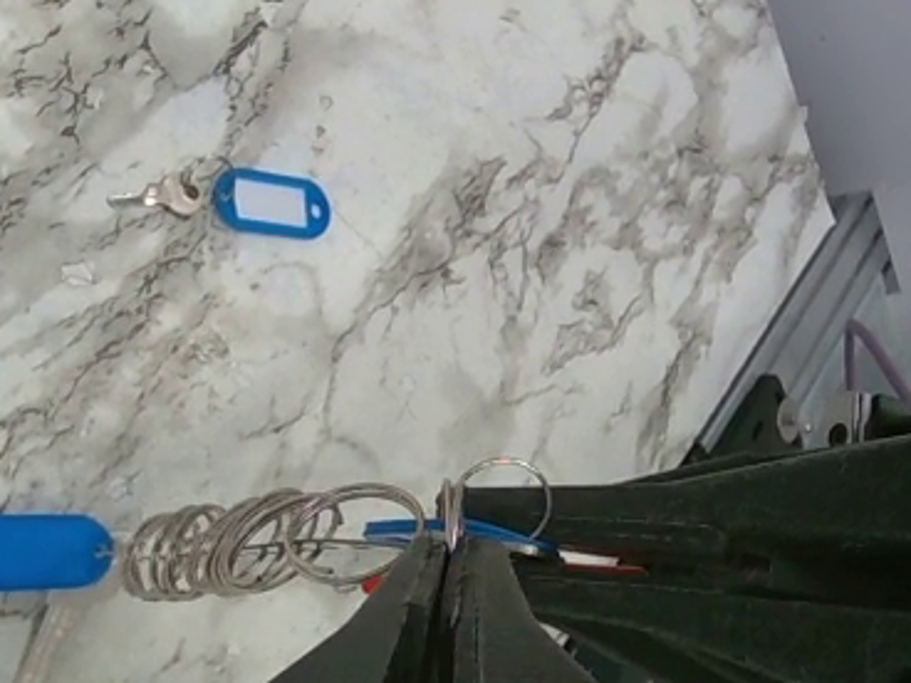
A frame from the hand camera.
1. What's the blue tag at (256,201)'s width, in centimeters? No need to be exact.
2 cm
